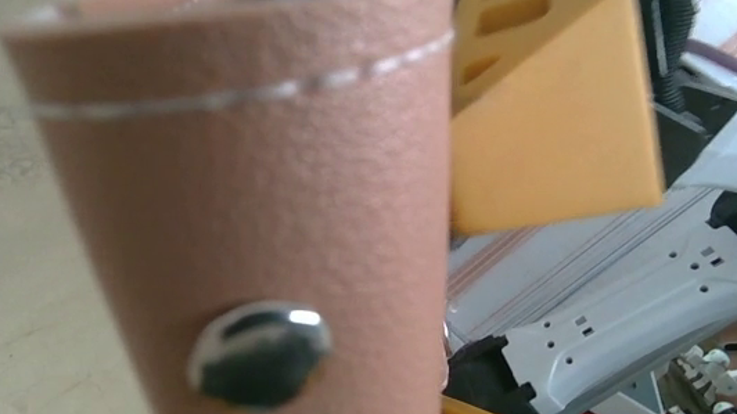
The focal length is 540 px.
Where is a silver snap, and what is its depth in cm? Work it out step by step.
Pixel: (256, 353)
Edge pixels: (191, 355), (326, 355)
Span in the image = 326 - 191 = 135 px
Actual span ≈ 1.1 cm
Distance = focal length * actual span / span in the image = 540 * 1.1 / 135 = 4.4 cm
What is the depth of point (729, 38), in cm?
62.5
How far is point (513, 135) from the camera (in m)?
0.066
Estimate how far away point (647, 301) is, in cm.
41.1
